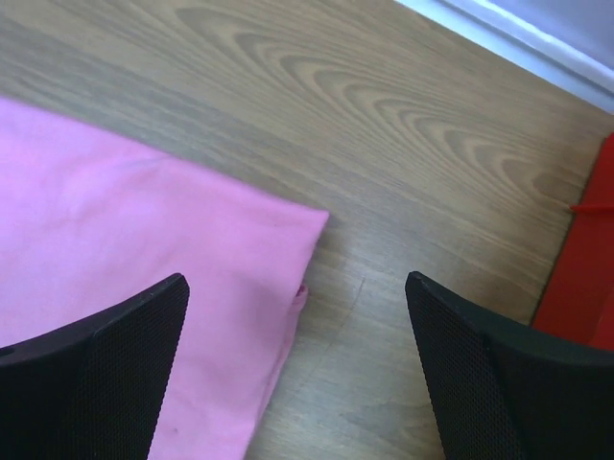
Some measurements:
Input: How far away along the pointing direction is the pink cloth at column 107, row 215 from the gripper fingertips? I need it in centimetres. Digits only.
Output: 5.7
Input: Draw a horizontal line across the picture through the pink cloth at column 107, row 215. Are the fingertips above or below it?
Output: Below.
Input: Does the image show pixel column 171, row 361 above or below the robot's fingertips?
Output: Below.
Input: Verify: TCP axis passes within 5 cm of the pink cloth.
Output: No.
